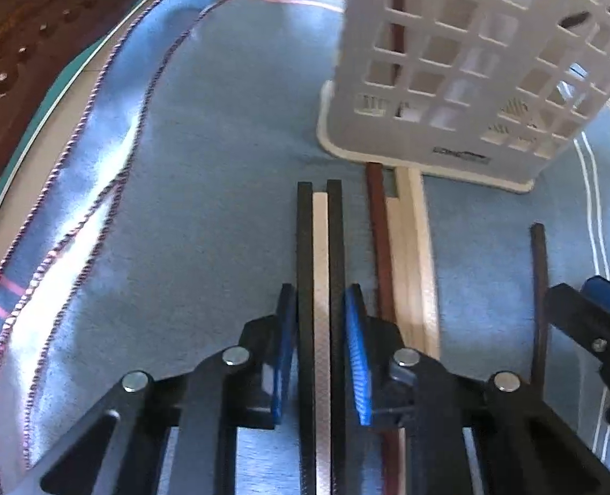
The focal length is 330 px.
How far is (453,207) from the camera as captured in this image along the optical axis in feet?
0.499

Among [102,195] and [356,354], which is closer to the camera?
[356,354]

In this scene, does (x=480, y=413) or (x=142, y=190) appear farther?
(x=142, y=190)

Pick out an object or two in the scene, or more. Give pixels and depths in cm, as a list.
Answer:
- white slotted holder (483, 45): 9.9 cm

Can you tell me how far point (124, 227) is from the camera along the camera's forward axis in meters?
0.126

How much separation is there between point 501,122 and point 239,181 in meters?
0.128

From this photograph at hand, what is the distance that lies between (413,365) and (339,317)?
0.163ft

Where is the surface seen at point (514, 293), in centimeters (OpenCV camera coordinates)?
(10.2, 2.5, 13.8)

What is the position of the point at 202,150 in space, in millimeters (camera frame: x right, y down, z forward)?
(-48, -44, 145)

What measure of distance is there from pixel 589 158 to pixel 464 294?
17.7 cm

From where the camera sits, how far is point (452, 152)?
0.154 metres

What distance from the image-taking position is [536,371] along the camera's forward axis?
0.123 meters

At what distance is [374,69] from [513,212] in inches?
4.30

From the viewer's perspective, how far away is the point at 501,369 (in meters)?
0.123

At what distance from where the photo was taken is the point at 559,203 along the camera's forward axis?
163 mm

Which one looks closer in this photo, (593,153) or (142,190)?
(142,190)

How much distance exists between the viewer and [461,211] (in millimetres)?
152

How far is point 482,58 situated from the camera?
10.4 centimetres
